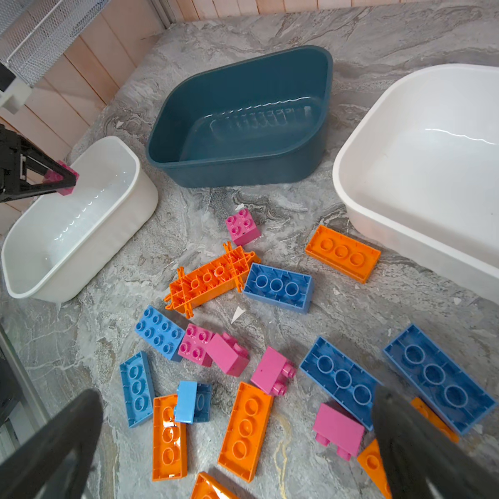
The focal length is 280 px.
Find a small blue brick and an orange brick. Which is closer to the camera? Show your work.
Small blue brick: pixel (451, 392), depth ≈ 19.9 cm
Orange brick: pixel (340, 252), depth ≈ 27.9 cm
Depths: 19.9 < 27.9
Closer to the camera: small blue brick
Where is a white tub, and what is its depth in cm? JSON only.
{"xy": [71, 231], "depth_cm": 48.4}
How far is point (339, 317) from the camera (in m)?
0.262
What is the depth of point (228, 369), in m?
0.251
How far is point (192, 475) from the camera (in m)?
0.255
